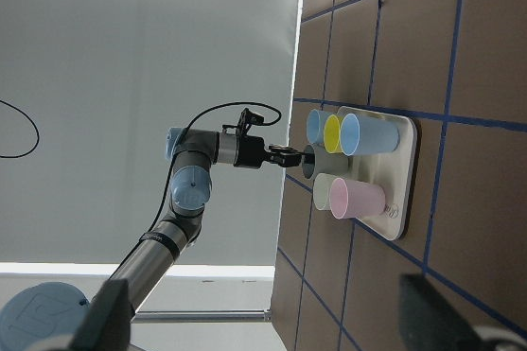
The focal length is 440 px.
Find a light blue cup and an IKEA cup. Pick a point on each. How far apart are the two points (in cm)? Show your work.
Light blue cup: pixel (363, 134), depth ≈ 76.7 cm
IKEA cup: pixel (324, 180), depth ≈ 90.7 cm
Gap in the image plane ≈ 10.3 cm
Depth gap = 90.7 - 76.7 = 14.0 cm
Total distance = sqrt(gap in the image plane^2 + depth gap^2) = sqrt(10.3^2 + 14.0^2) = 17.4 cm
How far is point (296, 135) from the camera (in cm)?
131.2
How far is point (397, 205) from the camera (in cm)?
77.3
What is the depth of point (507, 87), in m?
0.561
